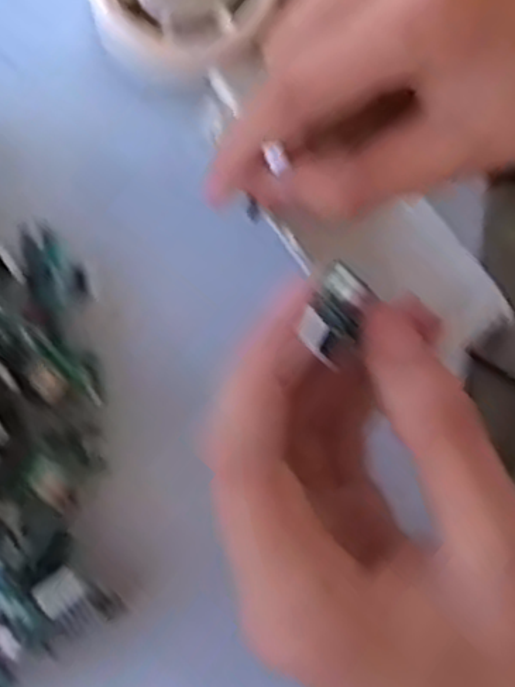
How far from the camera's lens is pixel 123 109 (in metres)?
0.304

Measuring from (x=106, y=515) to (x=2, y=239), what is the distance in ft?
0.288

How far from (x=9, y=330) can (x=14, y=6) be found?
0.364 ft

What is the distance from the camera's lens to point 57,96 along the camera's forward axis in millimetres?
298

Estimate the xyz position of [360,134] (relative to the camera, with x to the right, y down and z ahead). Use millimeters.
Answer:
(28, -58, 258)

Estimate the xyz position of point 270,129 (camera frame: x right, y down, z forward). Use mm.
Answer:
(3, -57, 246)

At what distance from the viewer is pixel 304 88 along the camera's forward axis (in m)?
0.241

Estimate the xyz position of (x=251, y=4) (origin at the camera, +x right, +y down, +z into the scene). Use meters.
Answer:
(-0.001, -0.095, 0.255)

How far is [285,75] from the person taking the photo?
24.1 cm

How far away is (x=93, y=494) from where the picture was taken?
28.5 centimetres

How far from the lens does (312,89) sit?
0.240 m

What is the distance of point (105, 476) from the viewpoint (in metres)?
0.289

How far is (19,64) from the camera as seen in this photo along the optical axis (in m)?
0.297

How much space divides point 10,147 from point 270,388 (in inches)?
4.81

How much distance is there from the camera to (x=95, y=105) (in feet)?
0.988
